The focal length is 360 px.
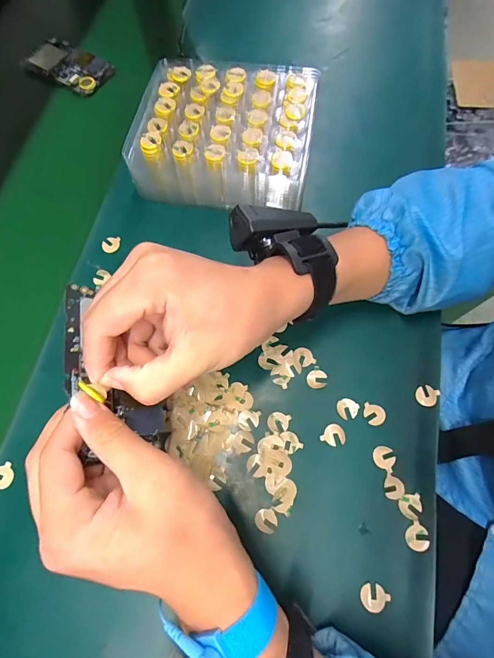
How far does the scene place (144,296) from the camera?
19.6 cm

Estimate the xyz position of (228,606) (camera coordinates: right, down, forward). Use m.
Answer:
(-0.010, 0.149, 0.195)

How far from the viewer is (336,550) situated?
0.912 ft

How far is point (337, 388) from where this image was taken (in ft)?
1.048

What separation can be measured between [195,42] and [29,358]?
57.0 centimetres

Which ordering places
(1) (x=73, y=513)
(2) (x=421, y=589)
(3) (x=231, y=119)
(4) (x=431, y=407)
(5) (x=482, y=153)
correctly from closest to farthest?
1. (1) (x=73, y=513)
2. (2) (x=421, y=589)
3. (4) (x=431, y=407)
4. (3) (x=231, y=119)
5. (5) (x=482, y=153)

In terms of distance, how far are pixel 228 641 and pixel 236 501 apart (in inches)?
4.05

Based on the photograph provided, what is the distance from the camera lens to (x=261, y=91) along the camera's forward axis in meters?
0.367

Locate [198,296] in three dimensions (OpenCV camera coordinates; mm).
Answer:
(-28, -19, 207)

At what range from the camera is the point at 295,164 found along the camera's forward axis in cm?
33.5

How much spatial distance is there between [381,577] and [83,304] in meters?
0.298

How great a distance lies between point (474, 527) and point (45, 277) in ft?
2.438

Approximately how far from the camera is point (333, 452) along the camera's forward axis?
0.300 meters

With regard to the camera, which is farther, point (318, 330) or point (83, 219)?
point (83, 219)

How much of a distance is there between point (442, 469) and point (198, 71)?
51.4cm

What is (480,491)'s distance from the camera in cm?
39.2

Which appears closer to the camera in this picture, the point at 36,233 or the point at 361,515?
the point at 361,515

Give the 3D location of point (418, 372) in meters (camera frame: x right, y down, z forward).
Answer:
(0.150, 0.039, 0.323)

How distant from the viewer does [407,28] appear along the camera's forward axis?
48.9cm

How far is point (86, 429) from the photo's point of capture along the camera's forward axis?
208 mm

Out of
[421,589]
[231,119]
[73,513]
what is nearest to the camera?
[73,513]

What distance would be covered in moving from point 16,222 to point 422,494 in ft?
2.340

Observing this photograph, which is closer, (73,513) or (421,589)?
(73,513)
